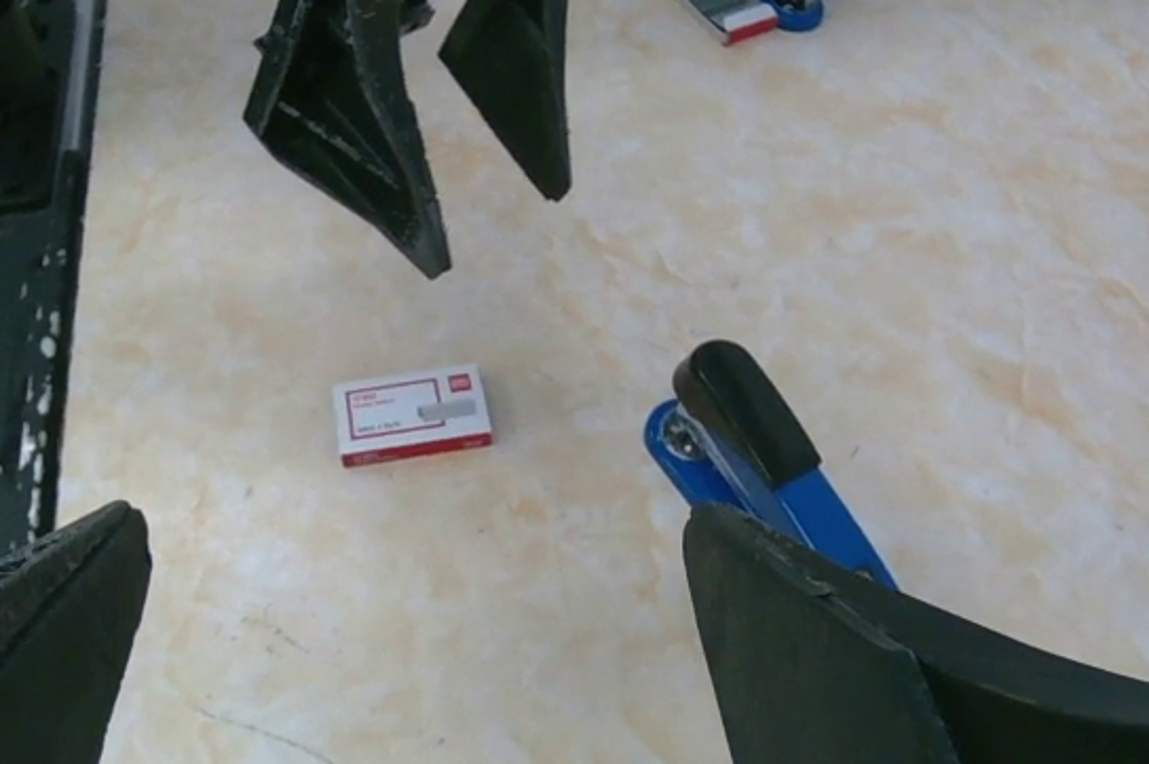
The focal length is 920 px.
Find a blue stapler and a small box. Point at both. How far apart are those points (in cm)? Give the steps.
Blue stapler: pixel (725, 440), depth ≈ 35.9 cm
Small box: pixel (415, 412), depth ≈ 41.7 cm
Difference in the image plane ≈ 12.4 cm
Depth difference = 41.7 - 35.9 = 5.8 cm
Total distance = sqrt(difference in the image plane^2 + depth difference^2) = sqrt(12.4^2 + 5.8^2) = 13.7 cm
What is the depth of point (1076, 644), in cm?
36.2
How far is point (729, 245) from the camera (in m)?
0.482
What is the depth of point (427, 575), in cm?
38.6
